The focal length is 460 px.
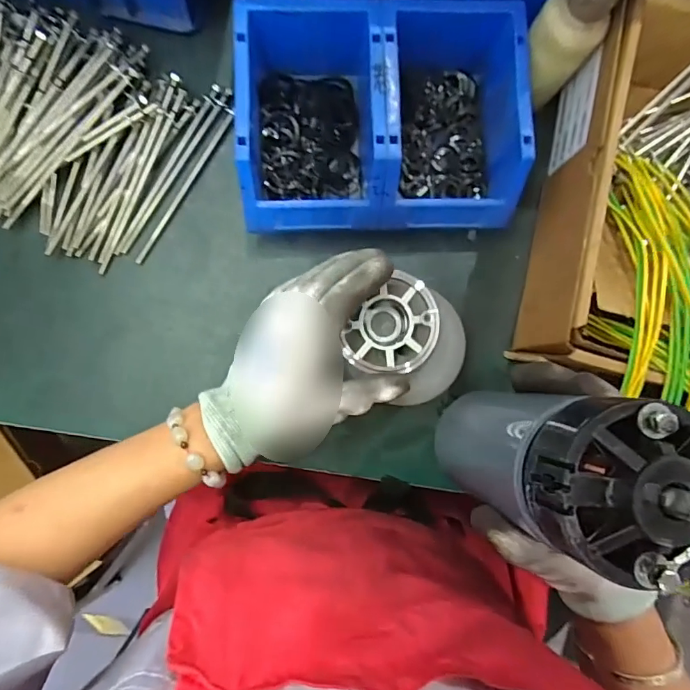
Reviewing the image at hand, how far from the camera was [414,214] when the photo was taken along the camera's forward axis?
1.221 ft

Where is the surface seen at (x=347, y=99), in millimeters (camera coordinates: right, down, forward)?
(2, -212, 407)

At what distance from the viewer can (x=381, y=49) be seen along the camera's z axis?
34.2cm

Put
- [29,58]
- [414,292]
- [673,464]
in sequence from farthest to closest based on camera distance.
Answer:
1. [29,58]
2. [414,292]
3. [673,464]

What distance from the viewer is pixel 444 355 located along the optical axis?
334mm

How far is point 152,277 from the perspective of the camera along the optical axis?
1.274 feet

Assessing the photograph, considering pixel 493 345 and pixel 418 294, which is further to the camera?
pixel 493 345

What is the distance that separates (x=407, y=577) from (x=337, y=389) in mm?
114

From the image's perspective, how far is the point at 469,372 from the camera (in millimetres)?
401

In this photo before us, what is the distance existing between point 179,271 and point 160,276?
17 millimetres

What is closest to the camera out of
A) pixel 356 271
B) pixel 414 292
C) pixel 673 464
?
pixel 673 464

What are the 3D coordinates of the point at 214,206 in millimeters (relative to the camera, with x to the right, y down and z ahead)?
(-112, -119, 399)

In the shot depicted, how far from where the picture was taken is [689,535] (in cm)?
17.1

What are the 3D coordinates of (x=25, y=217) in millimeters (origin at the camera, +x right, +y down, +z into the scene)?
(-264, -105, 378)

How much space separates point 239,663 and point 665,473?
17.7 centimetres

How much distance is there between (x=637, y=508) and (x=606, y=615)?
15.4 centimetres

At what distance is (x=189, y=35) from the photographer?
0.40 m

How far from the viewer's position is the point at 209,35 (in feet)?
1.33

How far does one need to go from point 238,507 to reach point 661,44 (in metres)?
0.51

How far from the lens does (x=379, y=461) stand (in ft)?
1.26

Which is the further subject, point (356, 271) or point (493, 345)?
point (493, 345)

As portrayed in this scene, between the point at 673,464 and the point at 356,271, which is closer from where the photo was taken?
the point at 673,464

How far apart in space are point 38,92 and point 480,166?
0.37 m
